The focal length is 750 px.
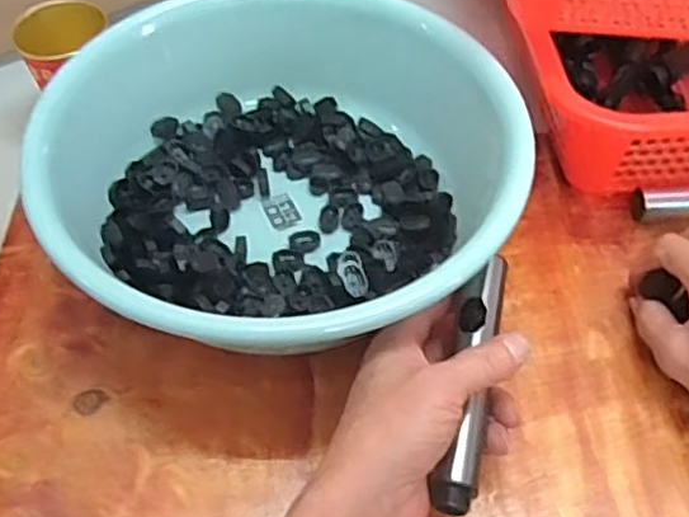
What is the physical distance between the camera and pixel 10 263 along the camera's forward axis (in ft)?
1.649

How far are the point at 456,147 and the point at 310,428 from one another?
224 millimetres

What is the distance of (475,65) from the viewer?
0.494 meters

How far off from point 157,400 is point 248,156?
19.4 cm

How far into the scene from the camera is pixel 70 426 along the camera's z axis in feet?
1.427

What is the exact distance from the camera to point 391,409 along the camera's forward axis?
1.165 ft

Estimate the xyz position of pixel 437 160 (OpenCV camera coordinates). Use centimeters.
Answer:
(6.7, -7.1, 54.7)

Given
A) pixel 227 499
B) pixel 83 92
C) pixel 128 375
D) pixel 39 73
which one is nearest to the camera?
pixel 227 499

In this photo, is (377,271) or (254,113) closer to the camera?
(377,271)

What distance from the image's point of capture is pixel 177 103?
566 mm

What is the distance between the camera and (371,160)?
21.69 inches

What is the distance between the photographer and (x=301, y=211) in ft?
1.745

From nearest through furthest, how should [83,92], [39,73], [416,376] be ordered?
[416,376] < [83,92] < [39,73]

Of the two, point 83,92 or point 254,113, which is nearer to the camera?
point 83,92

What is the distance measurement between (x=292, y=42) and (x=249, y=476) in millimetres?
329

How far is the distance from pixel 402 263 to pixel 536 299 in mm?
91

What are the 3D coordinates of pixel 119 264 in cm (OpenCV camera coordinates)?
(-14.0, 0.4, 45.8)

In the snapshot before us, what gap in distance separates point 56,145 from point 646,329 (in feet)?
1.248

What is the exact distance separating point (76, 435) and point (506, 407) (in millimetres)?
247

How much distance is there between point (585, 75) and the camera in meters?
0.598

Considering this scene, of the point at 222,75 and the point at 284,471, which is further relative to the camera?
the point at 222,75

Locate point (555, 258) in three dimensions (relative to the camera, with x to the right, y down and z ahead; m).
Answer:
(0.143, 0.000, 0.518)

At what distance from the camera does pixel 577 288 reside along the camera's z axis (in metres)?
0.501
